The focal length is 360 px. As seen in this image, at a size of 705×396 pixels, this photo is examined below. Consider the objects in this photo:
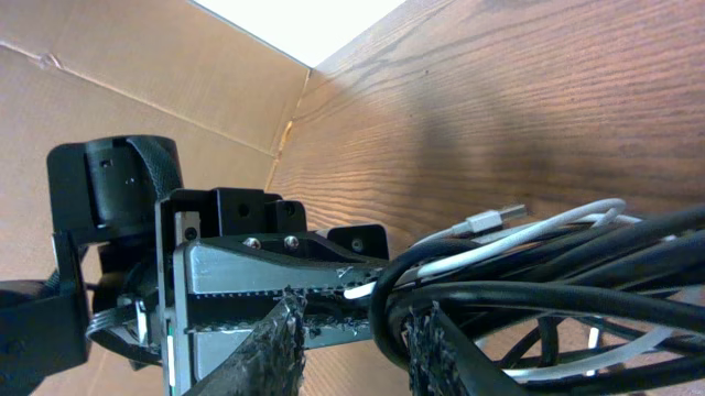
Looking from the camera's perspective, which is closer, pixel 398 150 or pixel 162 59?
pixel 398 150

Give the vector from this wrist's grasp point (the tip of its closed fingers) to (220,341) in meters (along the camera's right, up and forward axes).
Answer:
(-0.044, -0.015, 0.028)

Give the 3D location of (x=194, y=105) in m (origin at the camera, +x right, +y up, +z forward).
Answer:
(-0.298, 0.175, 0.686)

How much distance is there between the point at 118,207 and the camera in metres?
0.189

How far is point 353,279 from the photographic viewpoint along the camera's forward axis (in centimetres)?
11.7

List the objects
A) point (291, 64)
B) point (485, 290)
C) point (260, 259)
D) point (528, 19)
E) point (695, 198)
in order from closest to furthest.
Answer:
point (485, 290)
point (260, 259)
point (695, 198)
point (528, 19)
point (291, 64)

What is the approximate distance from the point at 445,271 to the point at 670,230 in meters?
0.052

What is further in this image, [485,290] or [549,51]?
[549,51]

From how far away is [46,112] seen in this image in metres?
0.581

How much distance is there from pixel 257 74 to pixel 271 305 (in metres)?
0.703

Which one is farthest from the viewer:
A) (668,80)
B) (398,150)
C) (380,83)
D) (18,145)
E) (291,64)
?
(291,64)

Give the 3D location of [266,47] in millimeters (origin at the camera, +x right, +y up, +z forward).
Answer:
(-174, 311, 747)

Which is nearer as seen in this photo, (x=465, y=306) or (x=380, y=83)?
(x=465, y=306)

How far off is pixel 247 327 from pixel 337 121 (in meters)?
0.476

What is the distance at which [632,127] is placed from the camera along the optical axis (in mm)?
198

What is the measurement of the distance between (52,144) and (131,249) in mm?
553

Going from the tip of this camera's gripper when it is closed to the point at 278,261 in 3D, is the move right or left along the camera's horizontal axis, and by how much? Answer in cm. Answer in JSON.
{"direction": "left", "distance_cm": 2.4}

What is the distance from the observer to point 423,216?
1.051 ft

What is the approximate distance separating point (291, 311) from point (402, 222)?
0.261 meters

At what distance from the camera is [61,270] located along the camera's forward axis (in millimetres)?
180

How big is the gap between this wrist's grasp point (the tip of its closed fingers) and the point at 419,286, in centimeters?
2.5

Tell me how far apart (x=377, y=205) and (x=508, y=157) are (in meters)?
0.158

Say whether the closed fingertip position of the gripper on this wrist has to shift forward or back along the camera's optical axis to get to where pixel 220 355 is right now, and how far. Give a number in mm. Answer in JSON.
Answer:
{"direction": "forward", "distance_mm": 27}

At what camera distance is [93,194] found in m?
0.188

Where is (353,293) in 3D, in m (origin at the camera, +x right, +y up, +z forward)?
(0.001, -0.031, 0.114)

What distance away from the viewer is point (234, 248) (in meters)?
0.131

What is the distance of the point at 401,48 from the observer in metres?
0.470
